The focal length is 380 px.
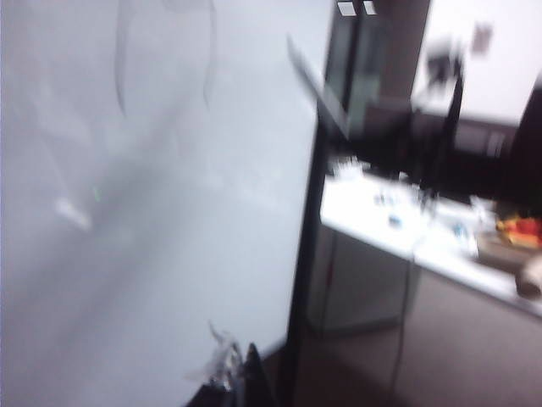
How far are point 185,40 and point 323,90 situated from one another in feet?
0.843

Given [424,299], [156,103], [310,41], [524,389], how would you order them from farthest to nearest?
1. [424,299]
2. [524,389]
3. [310,41]
4. [156,103]

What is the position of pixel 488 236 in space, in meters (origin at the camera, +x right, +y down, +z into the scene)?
(0.667, 0.103, 1.228)

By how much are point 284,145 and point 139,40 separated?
0.269 m

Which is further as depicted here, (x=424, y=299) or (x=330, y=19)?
(x=424, y=299)

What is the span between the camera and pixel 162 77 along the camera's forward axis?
0.389m

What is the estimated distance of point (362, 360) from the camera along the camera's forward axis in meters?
1.778

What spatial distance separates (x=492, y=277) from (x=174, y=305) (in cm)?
84.8

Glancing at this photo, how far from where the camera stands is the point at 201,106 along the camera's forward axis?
0.439m

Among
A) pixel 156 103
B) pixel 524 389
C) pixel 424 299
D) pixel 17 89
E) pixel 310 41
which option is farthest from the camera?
pixel 424 299

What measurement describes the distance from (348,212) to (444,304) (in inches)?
51.06

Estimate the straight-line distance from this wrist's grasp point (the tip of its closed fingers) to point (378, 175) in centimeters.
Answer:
27.1

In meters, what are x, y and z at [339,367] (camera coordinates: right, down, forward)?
(0.272, 0.728, 1.724)

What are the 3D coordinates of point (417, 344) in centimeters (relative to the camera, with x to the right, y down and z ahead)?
(69.5, 69.7, 192.2)

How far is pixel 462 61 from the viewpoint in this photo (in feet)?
1.064

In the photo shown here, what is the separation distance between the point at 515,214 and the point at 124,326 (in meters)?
0.422

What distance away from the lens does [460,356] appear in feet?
6.101

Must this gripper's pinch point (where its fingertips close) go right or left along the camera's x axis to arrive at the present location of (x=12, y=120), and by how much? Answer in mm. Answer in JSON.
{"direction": "left", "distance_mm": 197}

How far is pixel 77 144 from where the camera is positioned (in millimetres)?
344

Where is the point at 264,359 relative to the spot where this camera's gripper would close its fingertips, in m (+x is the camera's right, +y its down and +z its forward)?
(-0.016, 0.252, 0.626)

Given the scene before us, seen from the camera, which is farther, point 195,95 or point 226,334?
point 226,334

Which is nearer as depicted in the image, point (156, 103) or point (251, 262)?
point (156, 103)

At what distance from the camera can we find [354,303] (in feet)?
6.418

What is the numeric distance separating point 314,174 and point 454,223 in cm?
88.4

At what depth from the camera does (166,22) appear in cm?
37.5

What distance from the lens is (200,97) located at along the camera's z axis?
1.422 feet

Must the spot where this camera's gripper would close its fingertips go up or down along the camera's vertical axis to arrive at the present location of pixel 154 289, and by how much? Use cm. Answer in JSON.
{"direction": "down", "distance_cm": 6.7}
